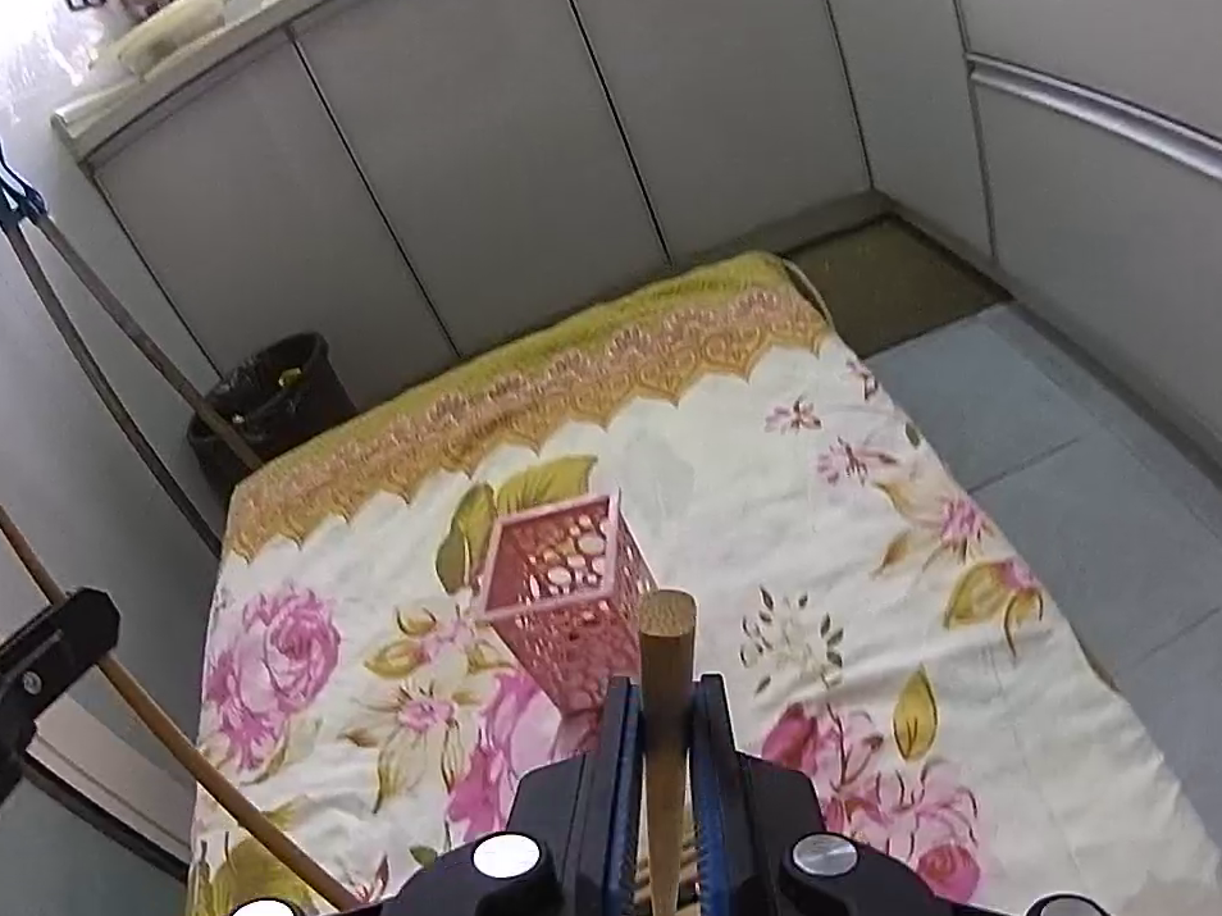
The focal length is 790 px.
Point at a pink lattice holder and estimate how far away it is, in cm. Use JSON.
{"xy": [584, 637], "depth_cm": 40.9}
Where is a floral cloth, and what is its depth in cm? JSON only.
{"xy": [889, 655], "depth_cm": 41.6}
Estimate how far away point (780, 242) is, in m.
1.376
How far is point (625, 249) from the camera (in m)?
1.305
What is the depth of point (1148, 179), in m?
0.639
